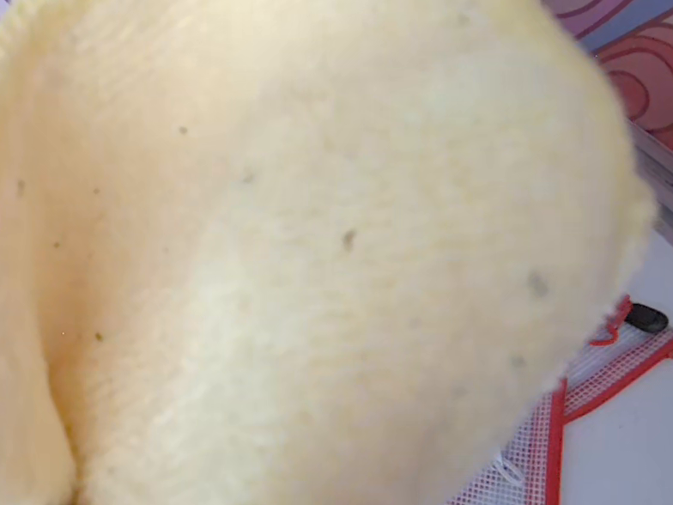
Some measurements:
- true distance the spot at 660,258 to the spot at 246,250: 496 mm.
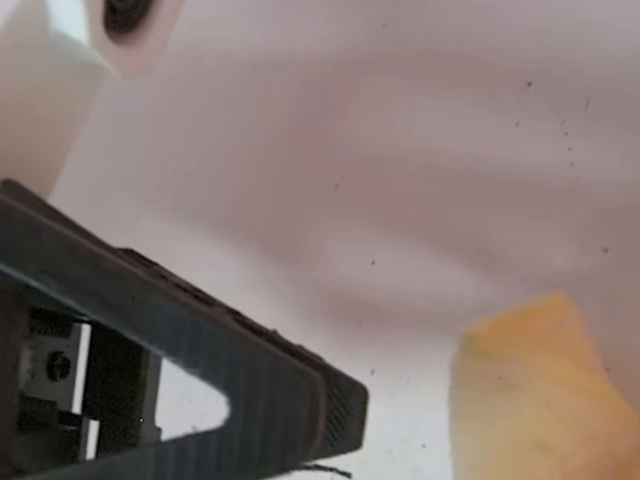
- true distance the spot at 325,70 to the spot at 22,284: 215 mm.
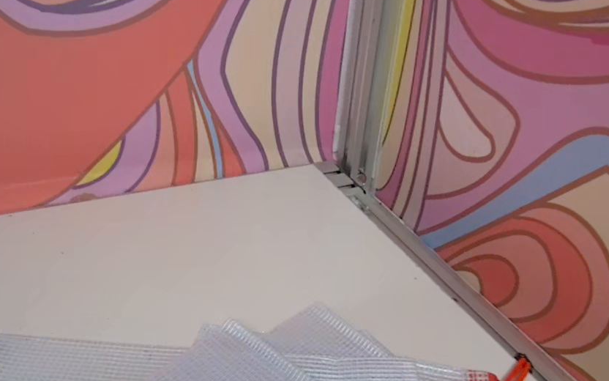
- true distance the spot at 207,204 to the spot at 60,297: 148 mm.
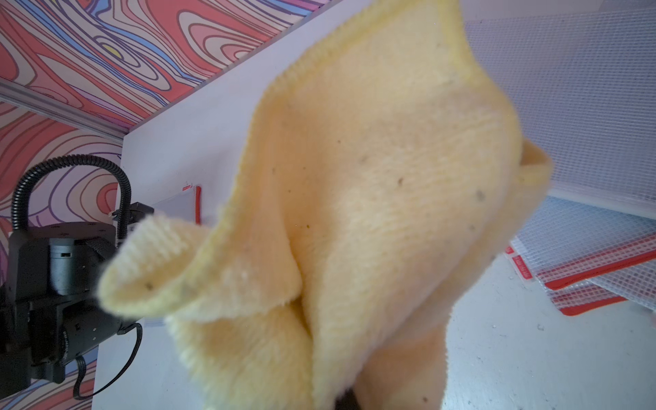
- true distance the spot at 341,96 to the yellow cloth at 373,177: 24 mm.
